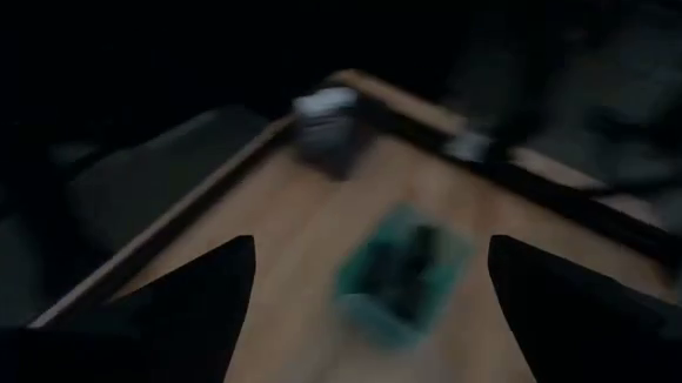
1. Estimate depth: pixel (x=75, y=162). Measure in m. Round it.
1.69
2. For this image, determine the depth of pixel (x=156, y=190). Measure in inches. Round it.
67
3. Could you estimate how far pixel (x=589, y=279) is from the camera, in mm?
77
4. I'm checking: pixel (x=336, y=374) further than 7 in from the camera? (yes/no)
Yes.
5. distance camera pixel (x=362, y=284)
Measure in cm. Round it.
46
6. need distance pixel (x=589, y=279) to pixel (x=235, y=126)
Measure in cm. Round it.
216
